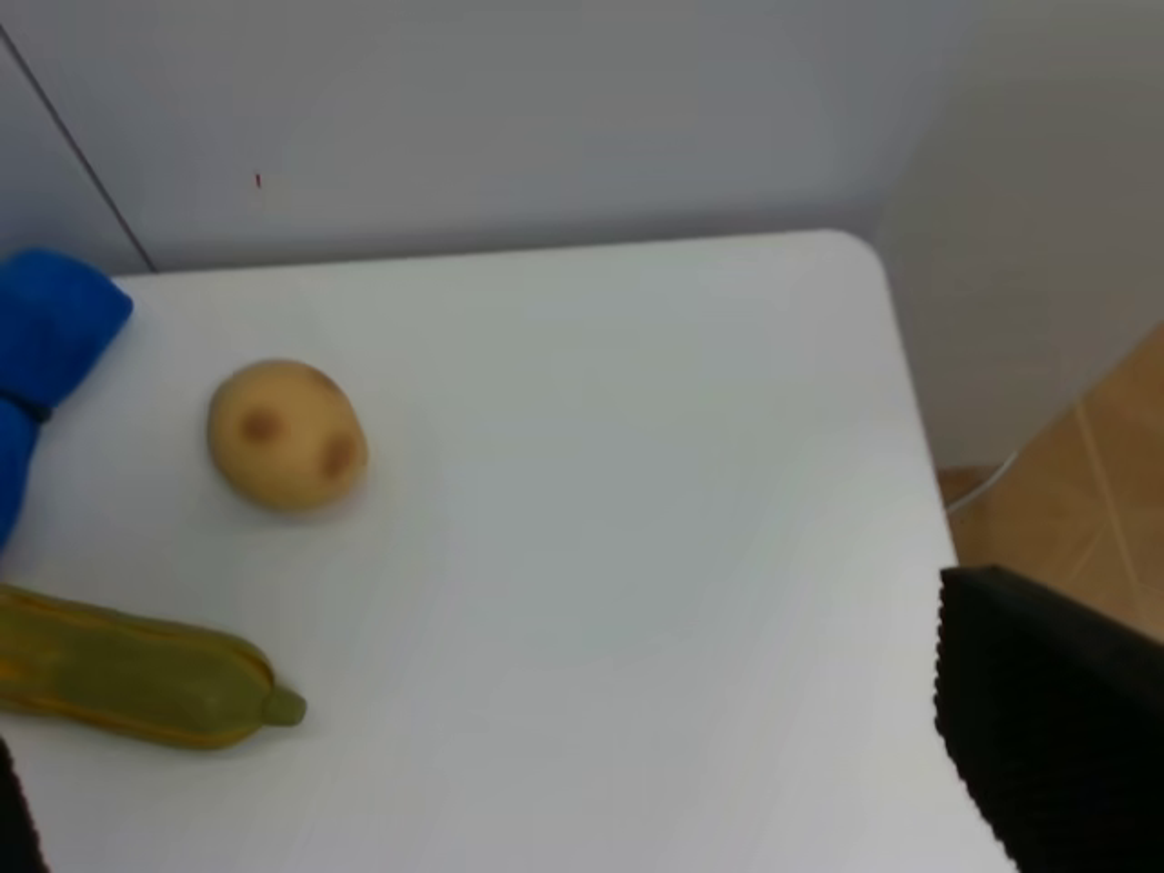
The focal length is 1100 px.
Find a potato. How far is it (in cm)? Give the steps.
Position in the image: (284, 435)
Opposite edges: (257, 364), (312, 512)
Apparent size = √((312 − 257)² + (512 − 364)²) = 158 px
Real size ≈ 7.8 cm
Distance = focal length × real size ÷ apparent size = 1100 × 7.8 ÷ 158 = 54.3 cm
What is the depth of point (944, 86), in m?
0.526
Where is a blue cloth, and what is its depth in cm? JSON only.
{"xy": [46, 355], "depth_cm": 54.5}
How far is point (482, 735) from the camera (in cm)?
49.6
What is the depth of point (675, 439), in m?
0.556
